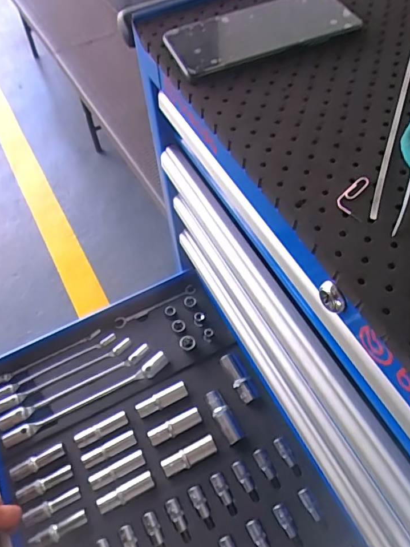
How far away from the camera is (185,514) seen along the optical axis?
53.0 centimetres

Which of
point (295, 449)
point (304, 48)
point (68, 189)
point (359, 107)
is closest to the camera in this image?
point (359, 107)

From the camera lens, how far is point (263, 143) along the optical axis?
31.4 centimetres

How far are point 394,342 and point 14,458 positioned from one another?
22.01 inches

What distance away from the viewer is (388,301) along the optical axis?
0.24 meters

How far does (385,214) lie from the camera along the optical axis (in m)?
0.27

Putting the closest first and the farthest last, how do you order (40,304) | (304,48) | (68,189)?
(304,48), (40,304), (68,189)

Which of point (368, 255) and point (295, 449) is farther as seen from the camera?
point (295, 449)

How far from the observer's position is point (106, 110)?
1.42 m

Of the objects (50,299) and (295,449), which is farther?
(50,299)

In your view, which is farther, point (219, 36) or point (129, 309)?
point (129, 309)

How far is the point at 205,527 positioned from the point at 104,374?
0.26m

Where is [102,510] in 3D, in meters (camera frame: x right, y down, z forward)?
(-0.135, 0.312, 0.536)

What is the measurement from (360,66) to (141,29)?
21.1 cm

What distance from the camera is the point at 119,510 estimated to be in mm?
536

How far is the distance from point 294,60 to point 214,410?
0.45 meters

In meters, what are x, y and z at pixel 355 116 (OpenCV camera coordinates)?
(0.113, -0.118, 0.323)

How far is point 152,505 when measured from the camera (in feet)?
1.76

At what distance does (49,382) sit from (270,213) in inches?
19.52

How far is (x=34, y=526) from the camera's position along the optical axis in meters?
0.53

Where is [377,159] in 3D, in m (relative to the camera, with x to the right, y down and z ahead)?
(0.120, -0.079, 0.298)

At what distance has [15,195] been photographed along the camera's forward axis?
1.77 metres

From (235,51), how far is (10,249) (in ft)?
4.76
